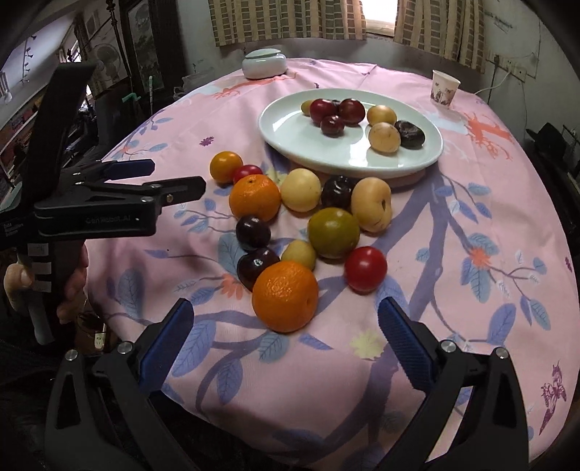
**i need the depth for the spot at 180,88
A: 1140 mm
B: 4582 mm
C: 2285 mm**
A

**the depth at the spot at 329,232?
A: 84 mm
B: 46 mm
C: 156 mm**
C

**in the picture how much farther away the spot at 162,72 is than the spot at 376,146
A: 3193 mm
B: 1680 mm
C: 883 mm**
C

